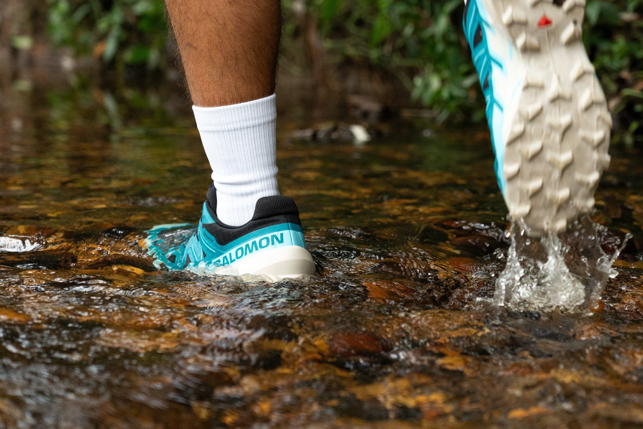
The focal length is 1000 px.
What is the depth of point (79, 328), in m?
0.963
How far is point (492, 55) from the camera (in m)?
1.030
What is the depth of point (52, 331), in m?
0.953
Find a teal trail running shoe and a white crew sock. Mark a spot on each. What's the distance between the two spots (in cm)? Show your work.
Teal trail running shoe: pixel (238, 242), depth ≈ 115.1 cm
White crew sock: pixel (240, 156), depth ≈ 117.3 cm
Gap across the image ≈ 10.2 cm
Depth gap = 117.3 − 115.1 = 2.2 cm
Distance = √(gap across the image² + depth gap²) = √(10.2² + 2.2²) = 10.4 cm
